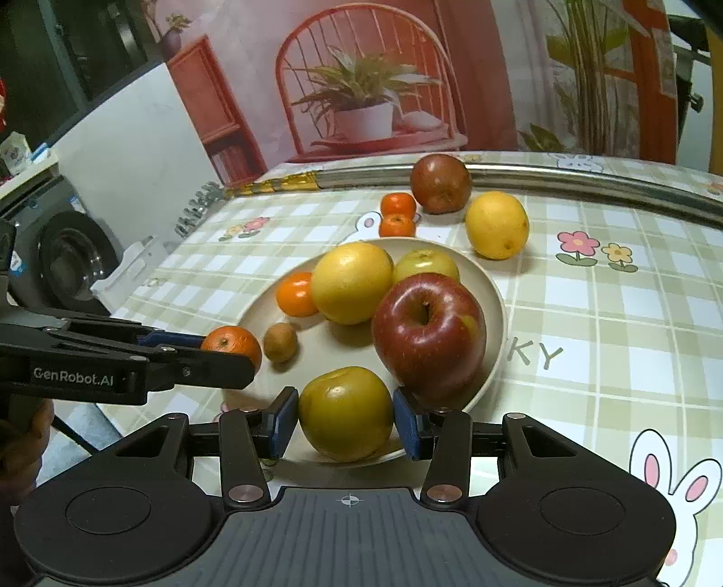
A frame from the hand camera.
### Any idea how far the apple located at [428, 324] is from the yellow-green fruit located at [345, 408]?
It comes to 58 millimeters.

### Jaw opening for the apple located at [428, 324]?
Close to 60 millimeters.

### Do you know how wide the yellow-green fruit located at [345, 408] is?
Around 38 millimeters, I'd say.

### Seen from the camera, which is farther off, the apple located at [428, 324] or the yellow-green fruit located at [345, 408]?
Looks like the apple.

